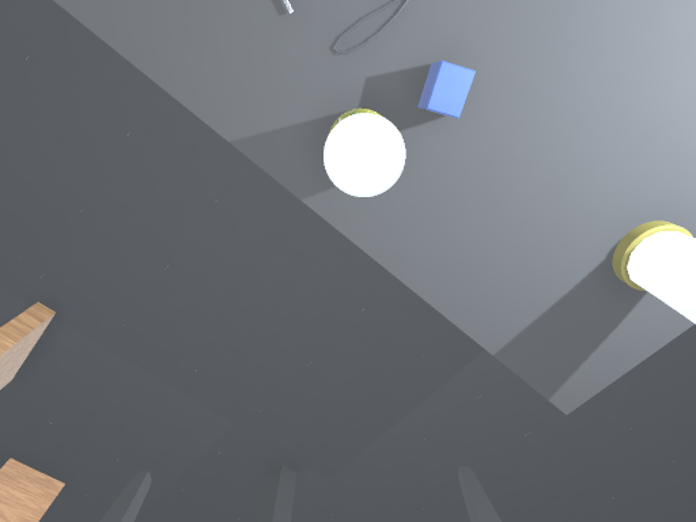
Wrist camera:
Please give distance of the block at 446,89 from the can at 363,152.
It comes to 11.4 centimetres.
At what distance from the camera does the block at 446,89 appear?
I'd estimate 38.1 centimetres.
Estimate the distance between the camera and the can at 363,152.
34.7 centimetres.
